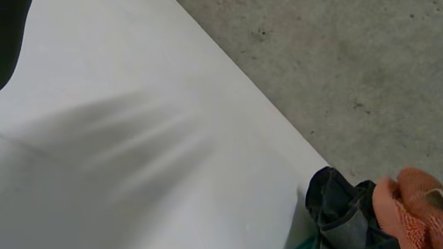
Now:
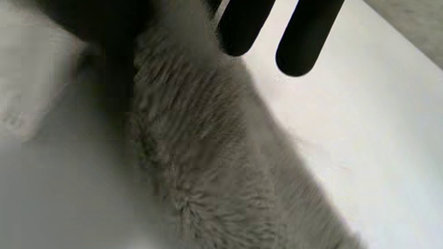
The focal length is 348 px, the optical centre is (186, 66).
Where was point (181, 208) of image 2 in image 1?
out of view
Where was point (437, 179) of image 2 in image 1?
[213, 201]
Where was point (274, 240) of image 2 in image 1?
out of view
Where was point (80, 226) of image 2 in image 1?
out of view
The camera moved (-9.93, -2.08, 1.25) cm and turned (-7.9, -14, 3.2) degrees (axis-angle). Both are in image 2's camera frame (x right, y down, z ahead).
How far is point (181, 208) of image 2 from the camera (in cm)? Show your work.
Match in image 1: out of view, so can't triangulate
Depth ≈ 13.0 cm
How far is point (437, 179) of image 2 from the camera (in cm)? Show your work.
Match in image 1: (213, 201)
Lens distortion: small
Corrected for the turn = (213, 201) rotated by (7.9, 14, -3.2) degrees = (305, 149)
Parallax in x = 305 - 437 = -132 px
Pixels from centre = 305 - 186 = 119 px
Depth = (focal length · move right - pixels from centre · move ahead) / parallax = (348 · (-9.93) - 119 · 1.25) / (-132) = (-3455.64 - 148.75) / (-132) = -3604.39 / (-132) = 27.3 cm
